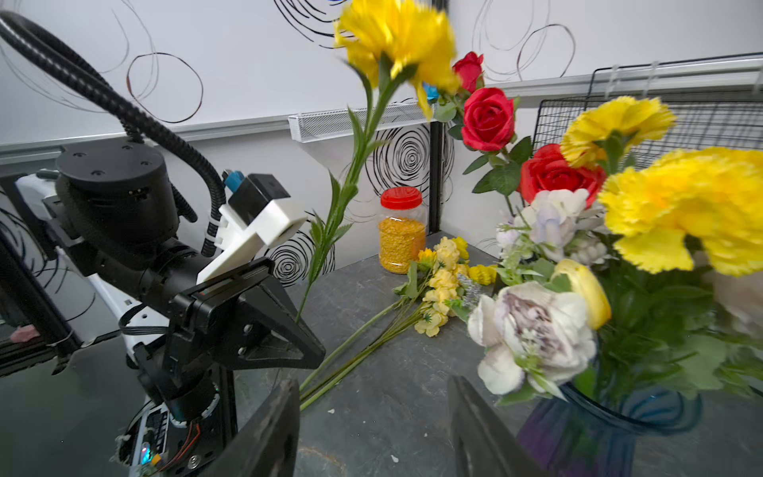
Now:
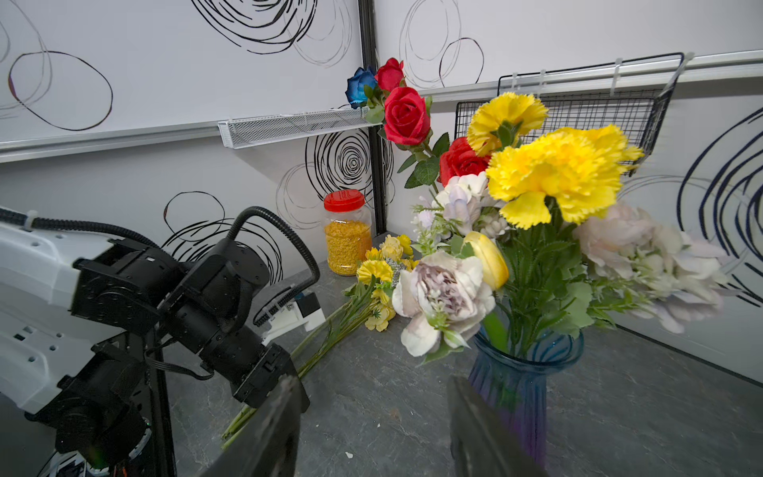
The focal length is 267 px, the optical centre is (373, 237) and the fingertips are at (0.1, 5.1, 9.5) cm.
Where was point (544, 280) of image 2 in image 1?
[654, 325]
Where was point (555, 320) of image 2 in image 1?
[665, 374]
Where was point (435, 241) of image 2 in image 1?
[518, 264]
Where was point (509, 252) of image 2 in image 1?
[606, 284]
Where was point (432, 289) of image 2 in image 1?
[524, 326]
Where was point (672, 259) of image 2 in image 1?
out of view
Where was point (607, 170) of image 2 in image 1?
out of view
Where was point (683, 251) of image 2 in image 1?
out of view
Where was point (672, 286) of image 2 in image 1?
out of view
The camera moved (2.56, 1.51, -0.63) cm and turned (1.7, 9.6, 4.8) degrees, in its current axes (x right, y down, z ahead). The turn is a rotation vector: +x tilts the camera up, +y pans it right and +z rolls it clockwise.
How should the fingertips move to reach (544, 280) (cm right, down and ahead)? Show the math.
Match in image 1: (654, 325)
Lens distortion: small
Corrected for the turn = (654, 325) rotated by (-1.7, -9.6, -4.8) degrees = (580, 302)
Disparity in x = 580 - 544 = 36 px
Pixels from centre = 580 - 373 = 207 px
Depth = (focal length * move right - pixels from centre * move ahead) / disparity = (267 * 2.56 - 207 * (-0.63)) / 36 = (683.52 - (-130.41)) / 36 = 813.93 / 36 = 22.6 cm
Right of the camera ~ 14.6 cm
Down from the camera ~ 3.4 cm
Offset = (right, down, depth) - fingertips = (14.6, 3.4, 22.6) - (0.1, 5.1, 9.5) = (14.5, -1.7, 13.1) cm
Between the fingers? no
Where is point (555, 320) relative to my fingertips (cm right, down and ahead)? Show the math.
Match in image 1: (665, 374)
Lens distortion: small
Corrected for the turn = (665, 374) rotated by (-1.7, -9.6, -4.8) degrees = (593, 343)
Disparity in x = 593 - 555 = 38 px
Pixels from centre = 593 - 373 = 220 px
Depth = (focal length * move right - pixels from centre * move ahead) / disparity = (267 * 2.56 - 220 * (-0.63)) / 38 = (683.52 - (-138.6)) / 38 = 822.12 / 38 = 21.6 cm
Right of the camera ~ 14.8 cm
Down from the camera ~ 6.3 cm
Offset = (right, down, depth) - fingertips = (14.8, 6.3, 21.6) - (0.1, 5.1, 9.5) = (14.7, 1.2, 12.1) cm
Between the fingers? no
